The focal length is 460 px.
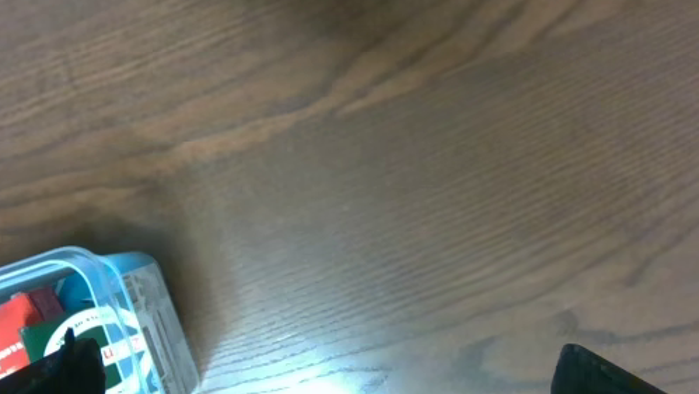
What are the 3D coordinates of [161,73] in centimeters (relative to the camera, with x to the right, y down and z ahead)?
(-13.2, -8.7, 31.6)

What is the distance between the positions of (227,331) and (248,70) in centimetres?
18.4

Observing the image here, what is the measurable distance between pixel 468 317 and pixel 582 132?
148 mm

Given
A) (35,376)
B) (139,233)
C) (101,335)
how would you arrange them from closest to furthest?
(35,376) → (101,335) → (139,233)

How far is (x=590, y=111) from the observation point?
31.8 centimetres

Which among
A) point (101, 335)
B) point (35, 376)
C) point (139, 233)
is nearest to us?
point (35, 376)

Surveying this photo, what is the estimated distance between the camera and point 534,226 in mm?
317

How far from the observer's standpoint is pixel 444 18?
318 millimetres

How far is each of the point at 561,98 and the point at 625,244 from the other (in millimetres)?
109

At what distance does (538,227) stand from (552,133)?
0.213 feet

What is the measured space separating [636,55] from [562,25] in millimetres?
54

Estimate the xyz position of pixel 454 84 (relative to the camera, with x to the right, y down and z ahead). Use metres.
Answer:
(0.071, -0.077, 0.318)

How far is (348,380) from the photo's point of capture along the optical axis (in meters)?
0.32

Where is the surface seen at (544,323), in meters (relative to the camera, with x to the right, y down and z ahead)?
(0.134, 0.087, 0.316)

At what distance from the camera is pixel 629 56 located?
0.32m

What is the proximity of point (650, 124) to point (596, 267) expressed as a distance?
4.09 inches

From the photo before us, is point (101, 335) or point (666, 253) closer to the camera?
point (101, 335)

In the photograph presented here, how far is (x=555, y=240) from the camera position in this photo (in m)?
0.32

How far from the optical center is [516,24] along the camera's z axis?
31.9 cm

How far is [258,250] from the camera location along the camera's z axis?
12.42 inches

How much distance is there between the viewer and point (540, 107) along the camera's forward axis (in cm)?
31.8

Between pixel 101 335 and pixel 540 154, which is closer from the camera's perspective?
pixel 101 335

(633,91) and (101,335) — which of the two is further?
(633,91)
